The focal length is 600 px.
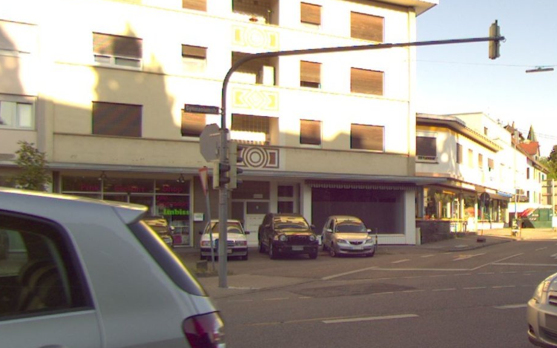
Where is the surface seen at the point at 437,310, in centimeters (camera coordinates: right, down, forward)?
(242, 201, 878)

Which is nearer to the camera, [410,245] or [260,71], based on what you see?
[410,245]

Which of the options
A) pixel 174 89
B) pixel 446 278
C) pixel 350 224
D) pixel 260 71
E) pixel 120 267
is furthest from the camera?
pixel 260 71

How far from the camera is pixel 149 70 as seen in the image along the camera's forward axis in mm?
27365

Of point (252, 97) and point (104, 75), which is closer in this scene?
point (104, 75)

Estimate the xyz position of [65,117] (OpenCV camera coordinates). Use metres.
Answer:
(-8.31, -2.14, 26.26)

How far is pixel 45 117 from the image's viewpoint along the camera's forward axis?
2593 cm

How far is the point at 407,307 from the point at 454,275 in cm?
536

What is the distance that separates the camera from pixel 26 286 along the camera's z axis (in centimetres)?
327

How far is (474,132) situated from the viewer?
141 ft

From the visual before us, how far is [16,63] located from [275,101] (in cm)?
1042

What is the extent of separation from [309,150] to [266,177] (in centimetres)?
252

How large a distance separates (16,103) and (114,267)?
84.9ft

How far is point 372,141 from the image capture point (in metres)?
30.6

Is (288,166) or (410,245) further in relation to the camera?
(288,166)

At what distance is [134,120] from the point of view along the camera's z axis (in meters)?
27.1

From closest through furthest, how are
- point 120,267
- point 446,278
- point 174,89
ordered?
point 120,267 < point 446,278 < point 174,89

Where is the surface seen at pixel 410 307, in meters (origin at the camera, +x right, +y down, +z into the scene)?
(2.08, 2.03, 9.14)

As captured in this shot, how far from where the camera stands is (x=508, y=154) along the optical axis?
5555 cm

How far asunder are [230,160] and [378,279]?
4.45 meters

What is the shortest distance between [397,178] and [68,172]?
15084mm

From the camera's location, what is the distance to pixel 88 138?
2642 cm

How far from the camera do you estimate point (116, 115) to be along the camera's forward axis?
26925 millimetres
